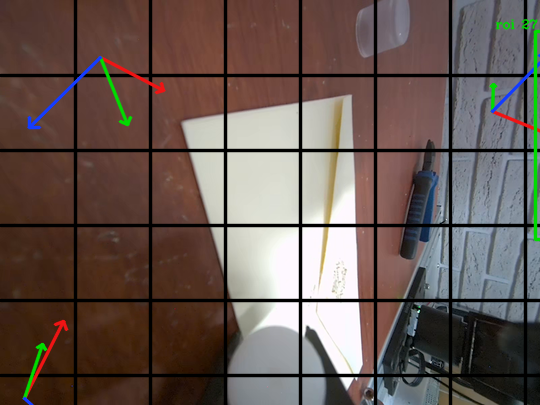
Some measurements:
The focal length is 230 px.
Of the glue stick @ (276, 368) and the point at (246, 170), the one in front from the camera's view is the glue stick @ (276, 368).
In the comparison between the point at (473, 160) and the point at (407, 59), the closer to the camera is the point at (407, 59).
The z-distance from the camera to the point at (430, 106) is 33 cm.
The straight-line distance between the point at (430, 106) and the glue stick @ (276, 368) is 40 cm.
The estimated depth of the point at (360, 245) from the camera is 19 cm.
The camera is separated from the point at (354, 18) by 15 cm.
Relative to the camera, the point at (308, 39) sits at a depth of 11 cm.
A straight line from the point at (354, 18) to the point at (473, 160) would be 50 cm long.
